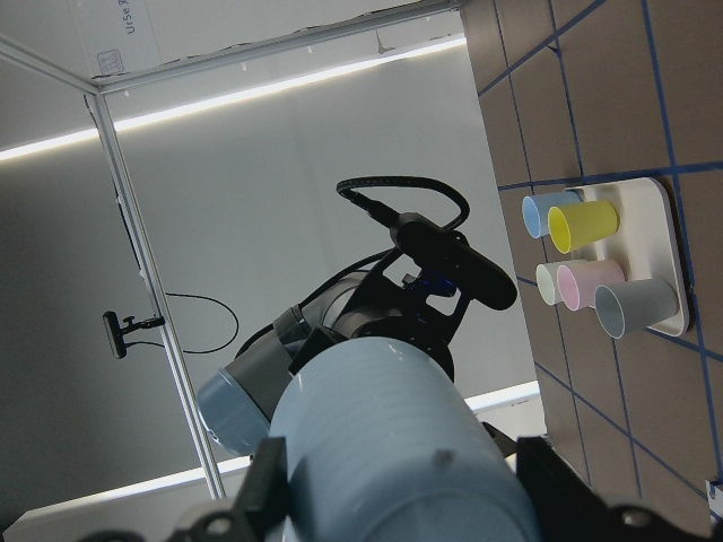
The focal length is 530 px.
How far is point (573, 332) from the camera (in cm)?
109.4
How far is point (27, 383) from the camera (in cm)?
266.3
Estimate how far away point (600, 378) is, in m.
1.02
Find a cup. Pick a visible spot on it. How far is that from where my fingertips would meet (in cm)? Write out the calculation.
Where the fingertips would meet: pixel (402, 460), depth ~ 16.0 cm
Cup: pixel (634, 305), depth ~ 69.3 cm
Ahead = object depth - fingertip depth = 69.3 - 16.0 = 53.3 cm
Right of the fingertips ~ 34.5 cm
Down from the fingertips ~ -1.2 cm
Total distance = sqrt(ahead**2 + right**2 + down**2) = sqrt(53.3**2 + 34.5**2 + (-1.2)**2) = 63.5 cm
